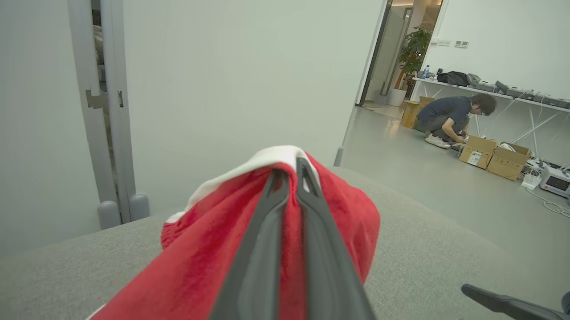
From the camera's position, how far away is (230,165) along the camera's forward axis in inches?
27.99

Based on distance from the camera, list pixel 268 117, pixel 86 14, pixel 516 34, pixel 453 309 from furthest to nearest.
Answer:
1. pixel 516 34
2. pixel 268 117
3. pixel 86 14
4. pixel 453 309

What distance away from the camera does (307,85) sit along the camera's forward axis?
808 mm

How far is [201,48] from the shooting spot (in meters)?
0.518

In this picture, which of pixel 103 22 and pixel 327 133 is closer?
pixel 103 22

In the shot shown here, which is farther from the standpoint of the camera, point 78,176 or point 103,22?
point 78,176

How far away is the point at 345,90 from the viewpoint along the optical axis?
3.251 ft

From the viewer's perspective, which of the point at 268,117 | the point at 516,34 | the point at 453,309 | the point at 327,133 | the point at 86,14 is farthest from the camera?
the point at 516,34

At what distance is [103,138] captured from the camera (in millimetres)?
457

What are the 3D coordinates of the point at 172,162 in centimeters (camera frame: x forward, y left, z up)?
(57.8, 29.8, -2.1)

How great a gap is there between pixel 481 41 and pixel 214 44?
3.259m

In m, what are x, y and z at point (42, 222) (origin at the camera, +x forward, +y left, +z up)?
(0.429, 0.510, -0.145)

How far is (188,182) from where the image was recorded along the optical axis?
2.084 feet

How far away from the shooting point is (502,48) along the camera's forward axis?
2.283 meters

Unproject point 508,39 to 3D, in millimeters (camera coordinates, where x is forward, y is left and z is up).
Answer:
(2233, -2456, 1264)

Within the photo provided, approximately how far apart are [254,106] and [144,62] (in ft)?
1.029

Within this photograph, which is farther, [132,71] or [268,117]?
[268,117]

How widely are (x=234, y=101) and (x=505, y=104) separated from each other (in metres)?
3.201

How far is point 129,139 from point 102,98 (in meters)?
0.103

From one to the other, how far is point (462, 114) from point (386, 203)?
8.621 ft

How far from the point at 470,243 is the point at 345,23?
0.796 meters

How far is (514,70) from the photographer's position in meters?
2.244

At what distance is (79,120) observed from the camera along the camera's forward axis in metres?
0.416
